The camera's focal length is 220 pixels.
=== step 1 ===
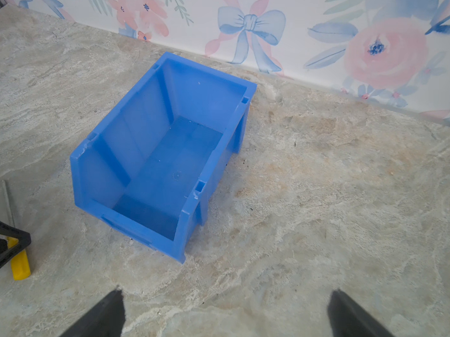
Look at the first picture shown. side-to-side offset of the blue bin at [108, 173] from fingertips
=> left 17.3 cm
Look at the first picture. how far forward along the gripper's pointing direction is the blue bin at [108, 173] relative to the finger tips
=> 20.7 cm
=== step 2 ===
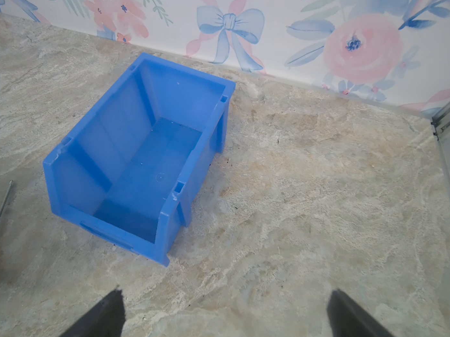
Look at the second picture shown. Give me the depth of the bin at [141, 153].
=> 37.6 cm
